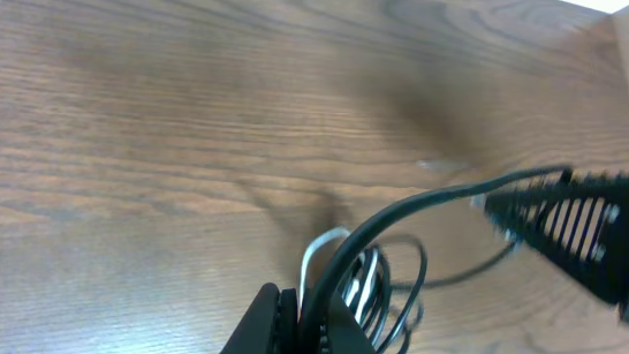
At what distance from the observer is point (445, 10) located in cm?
55.1

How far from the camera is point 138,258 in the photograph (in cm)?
31.9

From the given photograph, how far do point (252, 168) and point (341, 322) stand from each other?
1.035 ft

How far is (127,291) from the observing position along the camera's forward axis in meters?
0.31

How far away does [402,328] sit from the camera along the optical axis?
42.0 centimetres

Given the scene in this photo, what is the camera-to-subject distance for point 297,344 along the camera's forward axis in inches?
3.15

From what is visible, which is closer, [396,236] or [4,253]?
[4,253]

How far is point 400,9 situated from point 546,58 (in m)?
0.30

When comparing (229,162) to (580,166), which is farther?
(580,166)

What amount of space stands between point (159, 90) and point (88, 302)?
0.647 ft

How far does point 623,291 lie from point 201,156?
0.32m

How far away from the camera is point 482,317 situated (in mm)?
474

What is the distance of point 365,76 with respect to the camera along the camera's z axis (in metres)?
0.46

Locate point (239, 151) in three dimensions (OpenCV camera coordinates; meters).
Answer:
(-0.077, -0.026, 0.376)

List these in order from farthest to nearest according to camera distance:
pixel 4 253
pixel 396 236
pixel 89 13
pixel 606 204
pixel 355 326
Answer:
pixel 396 236 → pixel 89 13 → pixel 4 253 → pixel 606 204 → pixel 355 326

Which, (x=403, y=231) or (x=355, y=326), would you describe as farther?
(x=403, y=231)

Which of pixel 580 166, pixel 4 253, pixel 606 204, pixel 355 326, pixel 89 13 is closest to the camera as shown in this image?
pixel 355 326

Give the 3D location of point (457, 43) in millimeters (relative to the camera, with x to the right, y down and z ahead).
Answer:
(208, -194, 549)

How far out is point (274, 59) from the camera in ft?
1.36

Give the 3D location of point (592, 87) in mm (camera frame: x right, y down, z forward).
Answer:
(496, -161, 682)

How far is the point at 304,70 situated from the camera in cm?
42.7

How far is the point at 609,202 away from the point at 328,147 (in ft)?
0.90

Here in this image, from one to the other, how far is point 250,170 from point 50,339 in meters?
0.22
